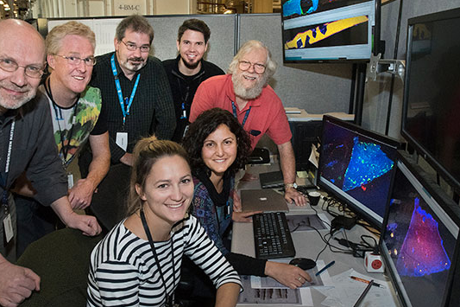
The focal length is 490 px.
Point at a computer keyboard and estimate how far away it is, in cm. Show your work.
Pixel: (272, 236)
Edge pixels: (264, 213), (280, 257)
Apparent size = √((280 - 264)² + (257 - 213)²) = 47 px
True size ≈ 17.0 cm
Distance = focal length × true size / apparent size = 490 × 17.0 / 47 = 177.2 cm
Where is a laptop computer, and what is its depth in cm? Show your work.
Pixel: (263, 201)
Edge pixels: (240, 197), (288, 204)
Apparent size = √((288 - 240)² + (204 - 197)²) = 49 px
True size ≈ 21.9 cm
Distance = focal length × true size / apparent size = 490 × 21.9 / 49 = 219.0 cm
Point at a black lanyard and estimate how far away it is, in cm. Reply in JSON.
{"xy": [161, 273], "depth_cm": 137.0}
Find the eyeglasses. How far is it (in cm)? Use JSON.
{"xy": [15, 67], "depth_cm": 139.1}
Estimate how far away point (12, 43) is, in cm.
137.3
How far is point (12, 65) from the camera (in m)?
1.39
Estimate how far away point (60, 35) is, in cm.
194.0
